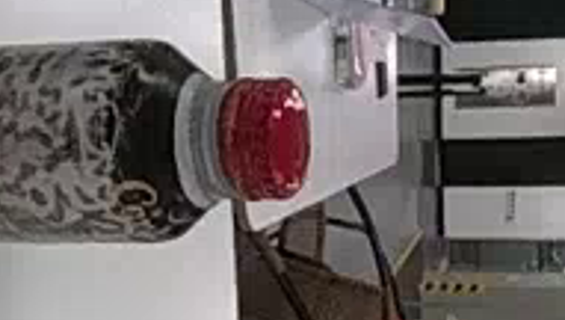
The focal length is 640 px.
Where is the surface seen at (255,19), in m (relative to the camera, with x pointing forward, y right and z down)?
(0.843, -0.030, -0.178)

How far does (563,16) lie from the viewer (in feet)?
23.984

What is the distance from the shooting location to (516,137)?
7.720 meters

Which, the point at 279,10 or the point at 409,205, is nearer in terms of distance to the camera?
the point at 279,10

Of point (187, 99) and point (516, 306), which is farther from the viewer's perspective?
point (516, 306)

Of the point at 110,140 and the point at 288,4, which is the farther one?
the point at 288,4

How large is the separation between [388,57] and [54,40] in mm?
1488

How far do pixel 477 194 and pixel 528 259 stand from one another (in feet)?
3.427

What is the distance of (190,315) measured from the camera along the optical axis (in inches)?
16.75

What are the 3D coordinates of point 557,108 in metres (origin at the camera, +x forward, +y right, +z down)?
(7.491, 3.353, -0.642)

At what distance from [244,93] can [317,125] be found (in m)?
0.898

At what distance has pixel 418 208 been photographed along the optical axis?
24.949 feet

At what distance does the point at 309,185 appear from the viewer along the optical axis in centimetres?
103.2

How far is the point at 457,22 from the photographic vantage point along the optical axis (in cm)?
776.0

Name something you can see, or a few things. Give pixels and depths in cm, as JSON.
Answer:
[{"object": "red-capped bottle", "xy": [45, 143], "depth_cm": 19.5}]

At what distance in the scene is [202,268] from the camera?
44.5cm

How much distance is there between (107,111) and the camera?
191mm

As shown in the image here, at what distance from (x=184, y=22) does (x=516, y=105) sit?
7.826 m
